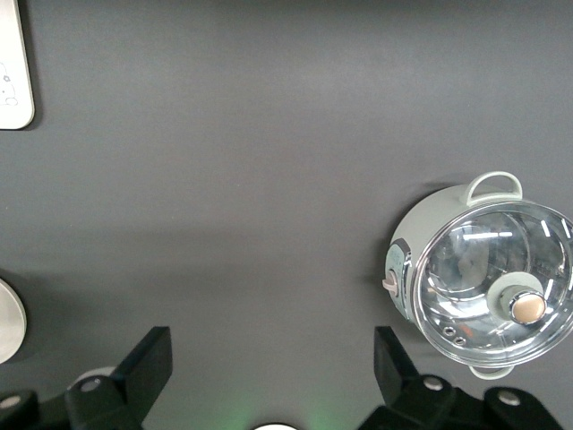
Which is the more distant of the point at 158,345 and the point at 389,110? The point at 389,110
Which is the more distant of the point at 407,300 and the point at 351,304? The point at 351,304
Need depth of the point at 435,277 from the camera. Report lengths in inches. About 21.8 inches
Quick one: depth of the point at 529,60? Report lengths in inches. About 20.2 inches
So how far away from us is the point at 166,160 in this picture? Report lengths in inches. About 21.7 inches
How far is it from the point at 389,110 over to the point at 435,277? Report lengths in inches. About 10.8 inches
